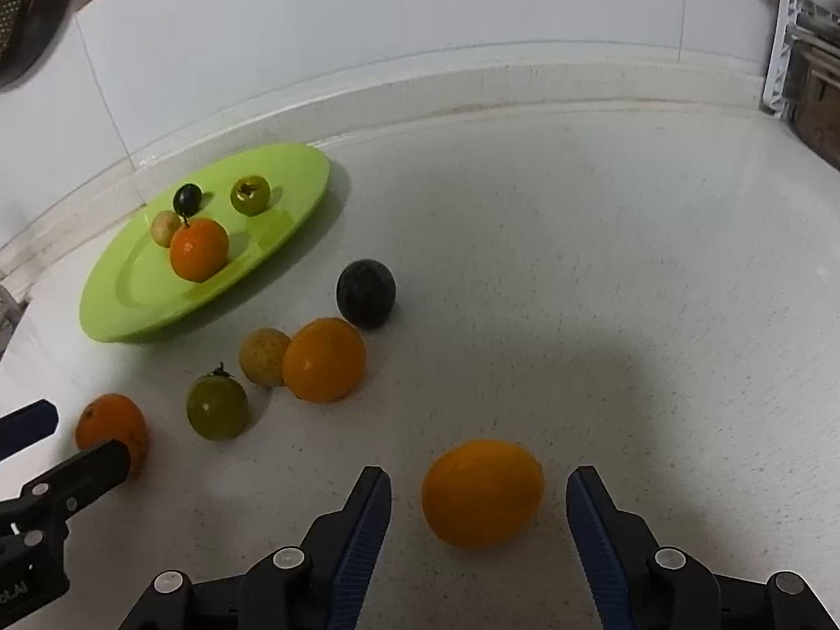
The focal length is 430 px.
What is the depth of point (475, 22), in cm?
29.1
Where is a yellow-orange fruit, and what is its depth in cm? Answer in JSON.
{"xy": [481, 493], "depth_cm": 11.4}
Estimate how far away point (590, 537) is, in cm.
9.0
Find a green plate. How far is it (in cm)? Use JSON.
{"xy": [124, 307], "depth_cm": 21.2}
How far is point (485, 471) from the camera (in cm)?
11.7
